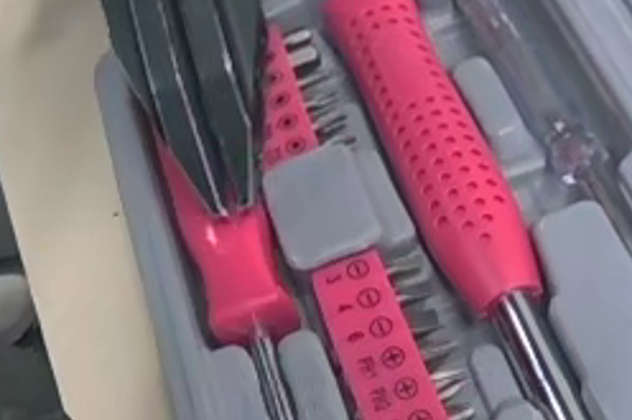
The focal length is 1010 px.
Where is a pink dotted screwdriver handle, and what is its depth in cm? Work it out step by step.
Pixel: (447, 171)
Opposite edges: (391, 162), (475, 124)
Size in pixels = √((475 − 391)² + (162 − 124)²) = 92 px
True size ≈ 2.1 cm
Distance from the camera = focal length × true size ÷ size in pixels = 1010 × 2.1 ÷ 92 = 23.1 cm
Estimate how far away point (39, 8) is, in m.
0.306
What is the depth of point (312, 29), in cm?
26.8
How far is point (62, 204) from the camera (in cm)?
26.6
